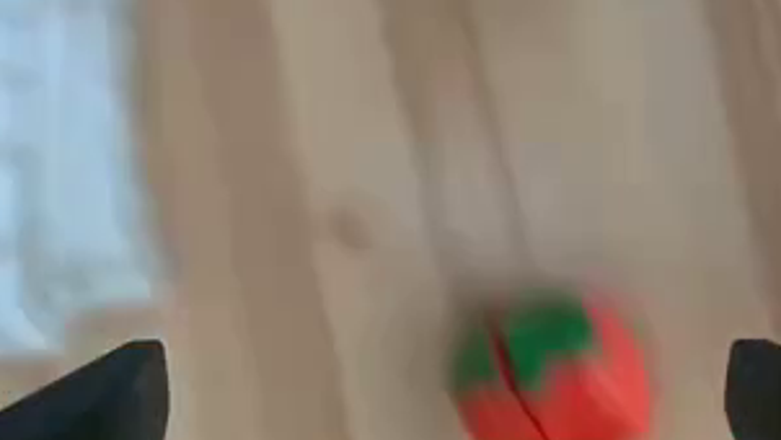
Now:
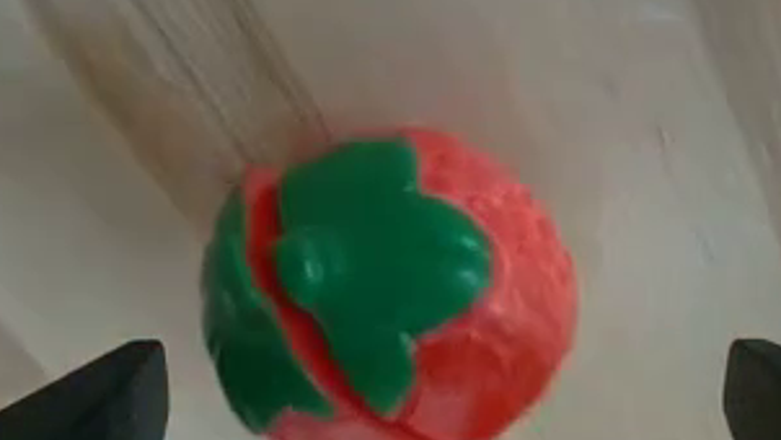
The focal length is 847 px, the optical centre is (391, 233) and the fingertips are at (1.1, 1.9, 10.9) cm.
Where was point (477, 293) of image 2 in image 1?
[592, 365]
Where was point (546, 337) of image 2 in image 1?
[625, 403]
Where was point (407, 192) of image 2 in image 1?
[570, 307]
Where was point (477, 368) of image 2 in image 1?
[584, 407]
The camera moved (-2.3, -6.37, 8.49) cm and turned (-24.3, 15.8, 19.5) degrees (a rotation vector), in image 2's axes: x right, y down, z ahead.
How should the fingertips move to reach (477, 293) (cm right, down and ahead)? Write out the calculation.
Match in image 1: (592, 365)
Lens distortion: small
Corrected for the turn = (592, 365) rotated by (24.3, -15.8, -19.5) degrees = (329, -31)
Disparity in y = -31 − 293 = -324 px
Pixels from centre = -31 − 233 = -264 px
Depth = (focal length × move down − pixels from centre × move ahead) / disparity = (847 × (-6.37) − (-264) × 8.49) / (-324) = (-5395.39 − (-2241.36)) / (-324) = -3154.03 / (-324) = 9.7 cm
Right of the camera = (x − centre x) × depth / focal length = (477 − 391) × 9.7 / 847 = 1.0 cm
Down from the camera = (y − centre y) × depth / focal length = (293 − 233) × 9.7 / 847 = 0.7 cm
Offset = (right, down, depth) − fingertips = (1.0, 0.7, 9.7) − (1.1, 1.9, 10.9) = (-0.1, -1.2, -1.2) cm
Between the fingers? maybe
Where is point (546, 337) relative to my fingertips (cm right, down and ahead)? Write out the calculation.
Match in image 1: (625, 403)
Lens distortion: small
Corrected for the turn = (625, 403) rotated by (24.3, -15.8, -19.5) degrees = (370, -4)
Disparity in y = -4 − 337 = -341 px
Pixels from centre = -4 − 233 = -237 px
Depth = (focal length × move down − pixels from centre × move ahead) / disparity = (847 × (-6.37) − (-237) × 8.49) / (-341) = (-5395.39 − (-2012.13)) / (-341) = -3383.26 / (-341) = 9.9 cm
Right of the camera = (x − centre x) × depth / focal length = (546 − 391) × 9.9 / 847 = 1.8 cm
Down from the camera = (y − centre y) × depth / focal length = (337 − 233) × 9.9 / 847 = 1.2 cm
Offset = (right, down, depth) − fingertips = (1.8, 1.2, 9.9) − (1.1, 1.9, 10.9) = (0.7, -0.7, -1.0) cm
Between the fingers? yes
